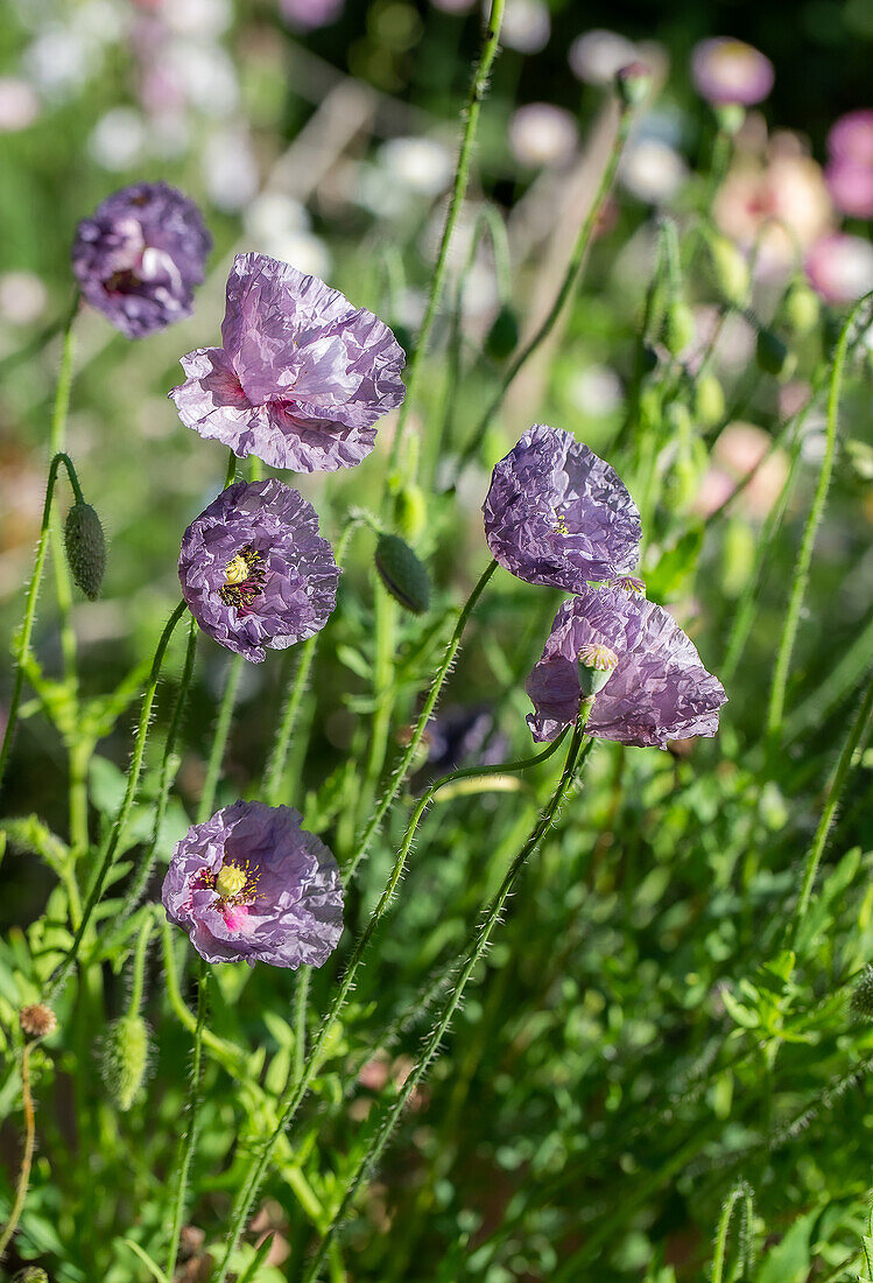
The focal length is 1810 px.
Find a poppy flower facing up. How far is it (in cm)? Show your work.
Location: (293, 372)
Endpoints: (190, 351), (395, 408)
Apparent span = √((395 − 190)² + (408 − 351)²) = 213 px
True span ≈ 6.2 cm
Depth = focal length × true span ÷ apparent span = 1810 × 6.2 ÷ 213 = 52.7 cm
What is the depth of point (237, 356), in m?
0.522
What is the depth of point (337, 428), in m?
0.534
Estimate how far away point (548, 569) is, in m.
0.527
